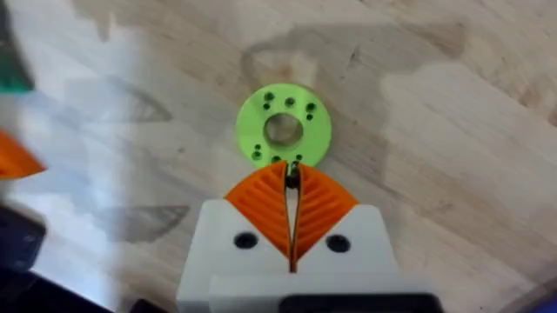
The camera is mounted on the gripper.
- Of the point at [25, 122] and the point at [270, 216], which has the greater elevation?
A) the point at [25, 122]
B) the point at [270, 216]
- B
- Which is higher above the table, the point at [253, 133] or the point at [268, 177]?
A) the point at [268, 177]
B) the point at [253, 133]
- A
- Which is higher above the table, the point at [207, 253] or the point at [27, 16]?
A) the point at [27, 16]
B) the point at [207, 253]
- B
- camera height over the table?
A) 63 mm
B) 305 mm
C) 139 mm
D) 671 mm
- B
